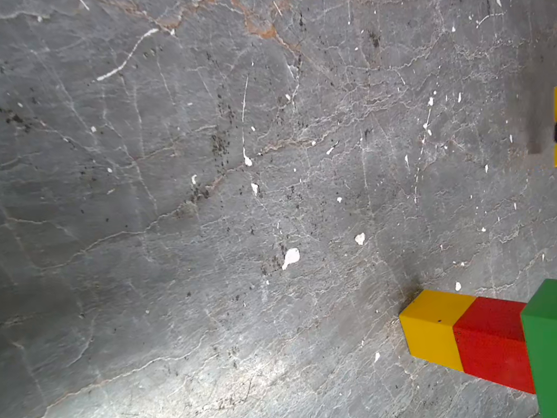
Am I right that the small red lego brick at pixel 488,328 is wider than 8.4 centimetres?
Nope
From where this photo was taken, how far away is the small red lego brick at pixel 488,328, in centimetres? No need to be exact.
19 centimetres
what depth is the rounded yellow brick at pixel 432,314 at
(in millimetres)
222 millimetres
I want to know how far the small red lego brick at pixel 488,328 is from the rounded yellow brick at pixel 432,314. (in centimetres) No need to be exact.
4 centimetres
